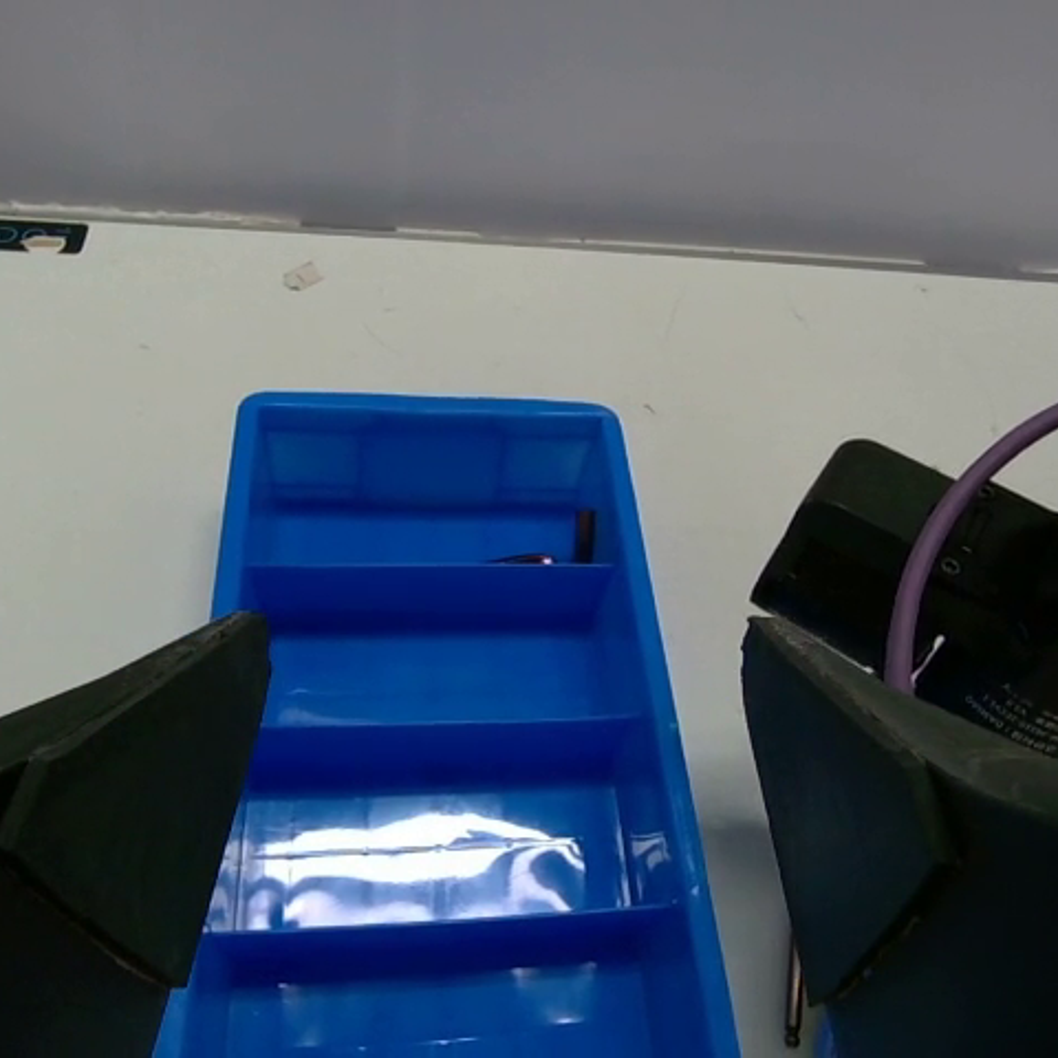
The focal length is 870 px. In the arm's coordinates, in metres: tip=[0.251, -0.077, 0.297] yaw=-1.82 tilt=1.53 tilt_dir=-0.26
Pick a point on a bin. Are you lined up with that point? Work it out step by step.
Bin: pixel (422, 761)
Spot straight below the gripper: (413, 944)
Offset right in the image ≈ -0.002 m
Offset up in the image ≈ 0.084 m
Image right, in the arm's axes = (cos(yaw), sin(yaw)) = (cos(-1.82), sin(-1.82)) = (-0.247, -0.969)
Image up, in the arm's axes = (-sin(yaw), cos(yaw)) = (0.969, -0.247)
Move = offset right × image right + offset up × image up = -0.002 × (-0.247, -0.969) + 0.084 × (0.969, -0.247) = (0.082, -0.019) m
Target = tip + move = (0.251, -0.077) + (0.082, -0.019) = (0.333, -0.096) m
Distance to move = √(0.082² + (-0.019)²) = 0.084 m
Lined up (within 0.02 m)? 0.084 ≥ 0.02, so no
